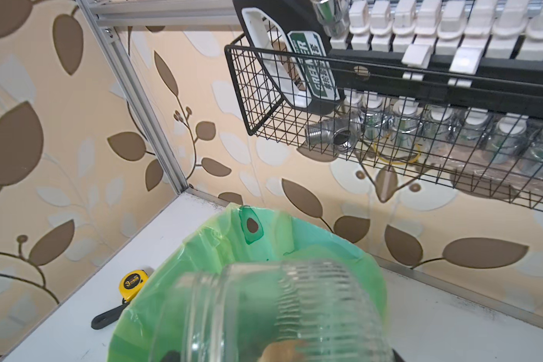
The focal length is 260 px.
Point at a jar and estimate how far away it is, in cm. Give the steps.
Pixel: (506, 142)
Endpoints: (491, 131), (522, 150)
Size in pixels = sqrt((522 - 491)**2 + (150 - 131)**2) = 36 px
Real size ~ 2.5 cm
Depth = focal length * real size / size in pixels = 260 * 2.5 / 36 = 18.1 cm
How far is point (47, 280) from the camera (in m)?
0.59
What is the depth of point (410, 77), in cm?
17.0
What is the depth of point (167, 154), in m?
0.73
